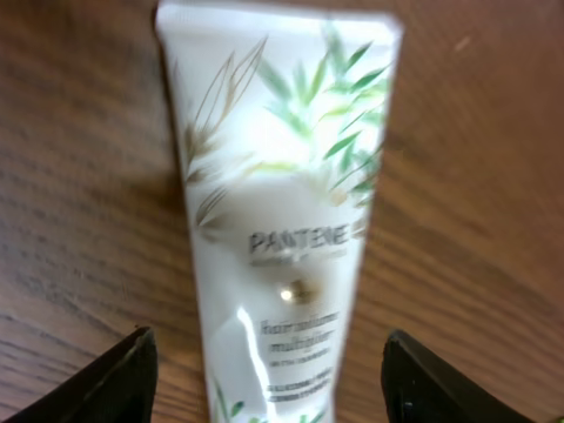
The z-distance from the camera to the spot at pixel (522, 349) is 10.0 in.
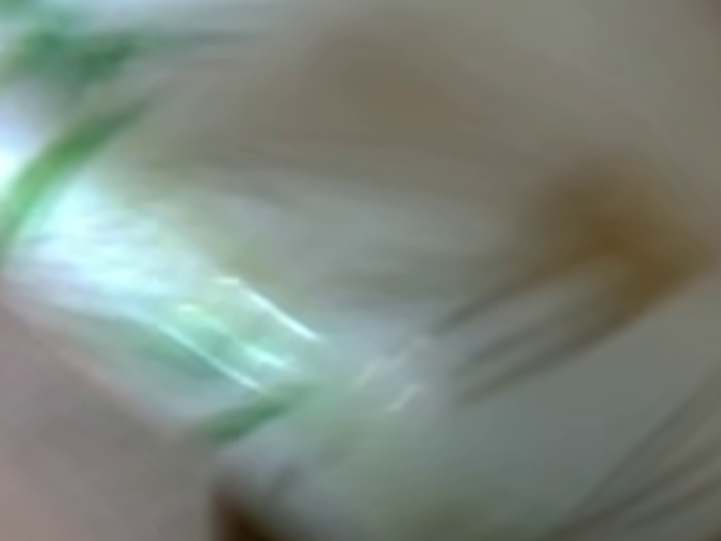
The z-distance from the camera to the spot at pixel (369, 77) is 3.5 in.
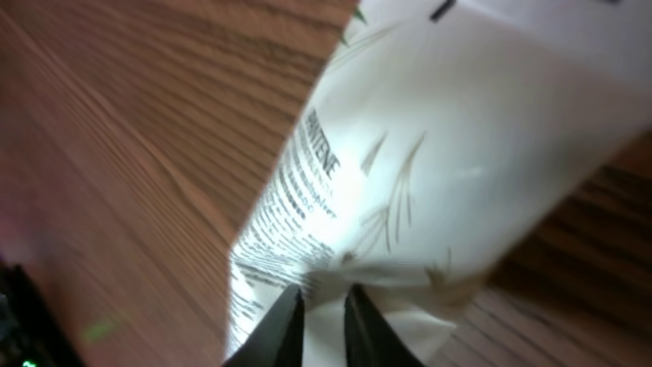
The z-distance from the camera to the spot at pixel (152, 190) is 7.2 in.
